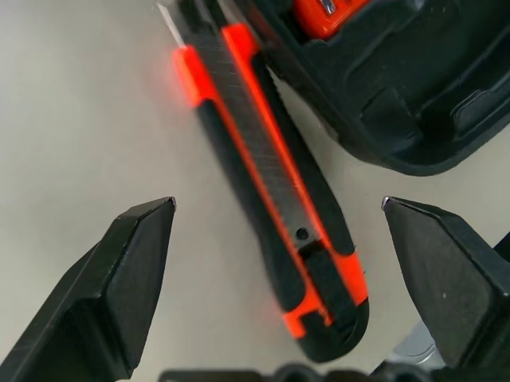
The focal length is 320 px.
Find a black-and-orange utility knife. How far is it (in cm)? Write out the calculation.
Position in the image: (285, 196)
Edges: (234, 188), (310, 155)
Size in the image = sqrt((310 - 234)^2 + (188 - 155)^2) = 83 px
True size: about 3.1 cm
Depth = focal length * true size / size in the image = 320 * 3.1 / 83 = 12.0 cm
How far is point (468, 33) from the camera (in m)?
0.135
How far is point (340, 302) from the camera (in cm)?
12.4
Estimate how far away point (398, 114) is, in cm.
12.7
